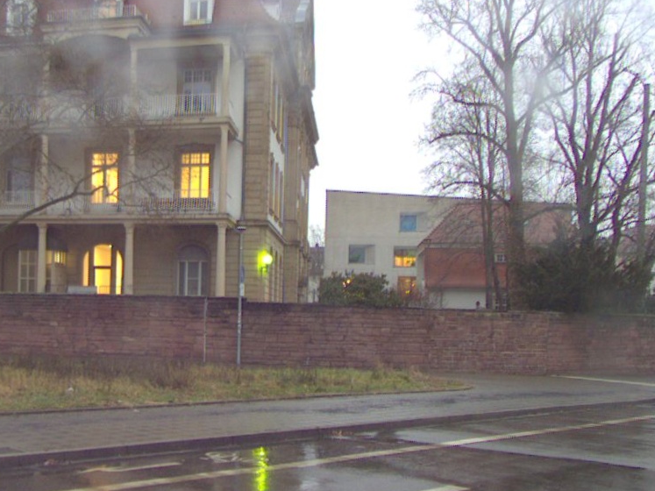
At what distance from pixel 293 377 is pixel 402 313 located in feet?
37.6

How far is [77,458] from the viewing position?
986 cm

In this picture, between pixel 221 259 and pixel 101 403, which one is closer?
pixel 101 403

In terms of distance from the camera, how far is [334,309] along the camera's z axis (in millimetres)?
31328

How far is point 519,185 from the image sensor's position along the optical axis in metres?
44.1

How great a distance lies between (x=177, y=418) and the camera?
13.2m

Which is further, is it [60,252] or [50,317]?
[60,252]

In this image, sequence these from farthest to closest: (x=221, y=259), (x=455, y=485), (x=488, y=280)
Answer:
1. (x=488, y=280)
2. (x=221, y=259)
3. (x=455, y=485)

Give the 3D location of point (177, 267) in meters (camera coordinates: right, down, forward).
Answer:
(-7.44, 0.98, 43.58)

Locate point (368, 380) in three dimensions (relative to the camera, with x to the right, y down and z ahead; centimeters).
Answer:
(100, 325, 2248)

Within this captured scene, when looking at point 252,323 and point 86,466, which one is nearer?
point 86,466

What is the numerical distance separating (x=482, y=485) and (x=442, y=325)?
76.9 ft

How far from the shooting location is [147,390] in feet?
53.3

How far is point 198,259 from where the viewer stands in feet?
144

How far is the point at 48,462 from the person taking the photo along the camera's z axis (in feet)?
31.0

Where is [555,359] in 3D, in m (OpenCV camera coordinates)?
(8.22, 4.18, 34.99)

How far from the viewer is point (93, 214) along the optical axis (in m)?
40.6

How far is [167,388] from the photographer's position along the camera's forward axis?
17.0 metres

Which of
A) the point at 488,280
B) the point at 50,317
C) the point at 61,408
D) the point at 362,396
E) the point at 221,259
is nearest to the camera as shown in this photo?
the point at 61,408

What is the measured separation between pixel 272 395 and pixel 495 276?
50.2m

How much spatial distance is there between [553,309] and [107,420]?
83.2ft

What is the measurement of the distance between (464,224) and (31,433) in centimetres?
5127

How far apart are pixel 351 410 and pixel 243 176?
1128 inches
